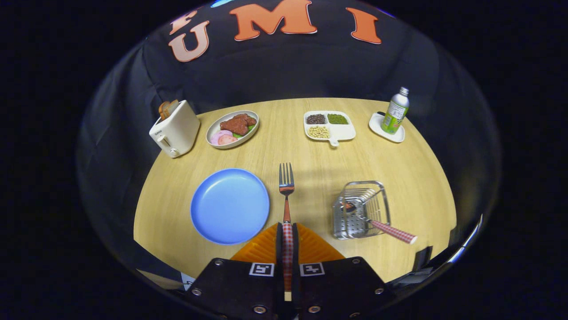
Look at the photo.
Between the round blue plate at (230, 206) and the wooden table at (310, 155), the object deeper in the scene is the wooden table.
The scene depth at pixel (324, 255) is 80 mm.
When pixel (348, 181) and pixel (269, 253) are compared by camera distance, the farther is pixel (348, 181).
